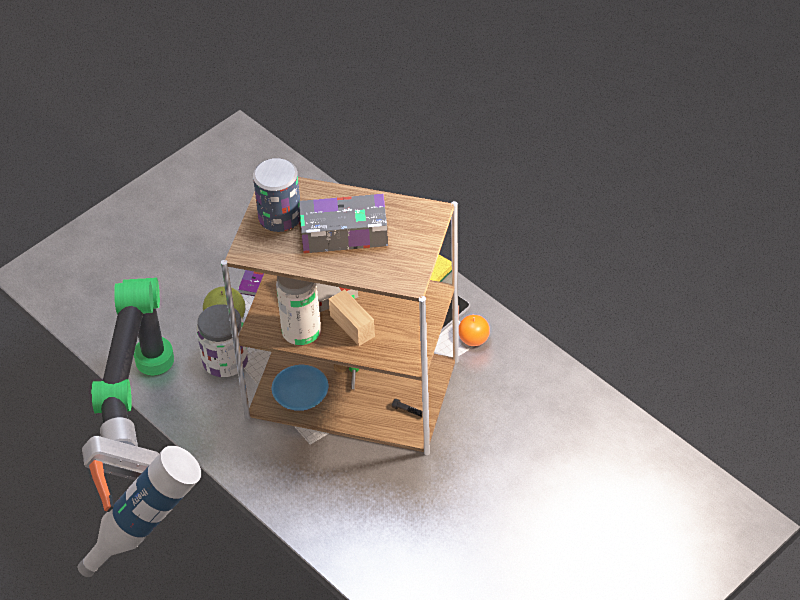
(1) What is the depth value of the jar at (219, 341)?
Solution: 11.3 feet
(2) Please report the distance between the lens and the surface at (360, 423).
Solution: 11.2 feet
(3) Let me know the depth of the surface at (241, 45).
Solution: 16.6 feet
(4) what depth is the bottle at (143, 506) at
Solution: 9.9 feet
